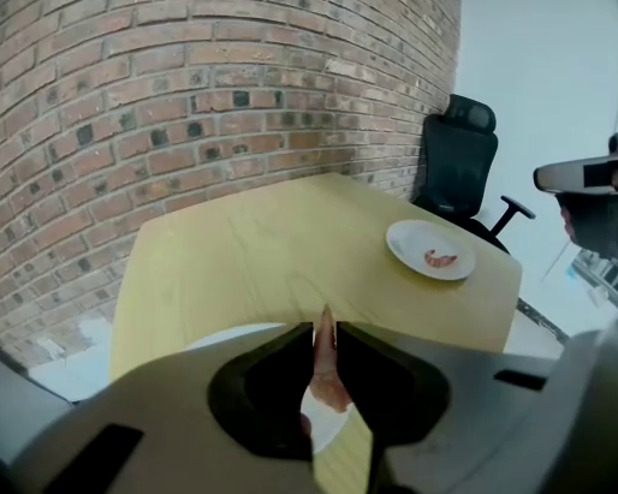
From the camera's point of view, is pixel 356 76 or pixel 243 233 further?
pixel 356 76

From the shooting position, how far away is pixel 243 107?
0.370 meters

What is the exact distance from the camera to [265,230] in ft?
1.096

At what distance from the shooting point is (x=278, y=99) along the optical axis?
397mm

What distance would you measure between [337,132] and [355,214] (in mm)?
372

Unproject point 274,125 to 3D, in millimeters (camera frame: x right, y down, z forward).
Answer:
(-100, -334, 438)

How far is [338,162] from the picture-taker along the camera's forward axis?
0.625m

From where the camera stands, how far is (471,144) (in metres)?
0.715

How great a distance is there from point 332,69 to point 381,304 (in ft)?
2.110

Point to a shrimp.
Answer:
(325, 365)

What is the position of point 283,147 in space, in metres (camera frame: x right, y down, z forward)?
(-0.080, -0.293, 0.489)

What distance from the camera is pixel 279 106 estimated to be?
41.1cm

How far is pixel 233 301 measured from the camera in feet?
0.703

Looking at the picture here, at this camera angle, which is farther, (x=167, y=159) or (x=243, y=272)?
(x=167, y=159)

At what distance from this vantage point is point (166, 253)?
288 mm

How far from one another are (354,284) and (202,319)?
0.189 metres

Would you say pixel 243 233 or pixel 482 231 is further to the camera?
pixel 482 231

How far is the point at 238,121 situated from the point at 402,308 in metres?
0.522
